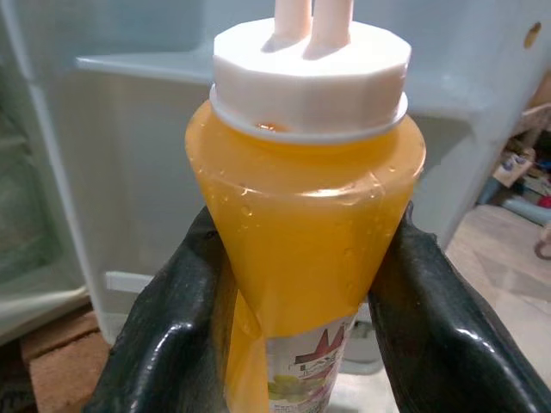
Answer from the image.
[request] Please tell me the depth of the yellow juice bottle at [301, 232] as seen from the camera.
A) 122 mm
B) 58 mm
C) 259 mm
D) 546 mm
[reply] B
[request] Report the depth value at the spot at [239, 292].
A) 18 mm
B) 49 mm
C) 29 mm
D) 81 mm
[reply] D
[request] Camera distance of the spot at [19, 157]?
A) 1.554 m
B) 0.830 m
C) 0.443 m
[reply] C
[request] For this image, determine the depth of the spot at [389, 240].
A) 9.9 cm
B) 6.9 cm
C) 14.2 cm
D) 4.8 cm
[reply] B
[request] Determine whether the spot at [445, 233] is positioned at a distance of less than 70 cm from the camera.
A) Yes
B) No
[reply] A
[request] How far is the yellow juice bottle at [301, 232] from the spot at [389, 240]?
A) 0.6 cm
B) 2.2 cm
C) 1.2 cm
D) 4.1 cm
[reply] B
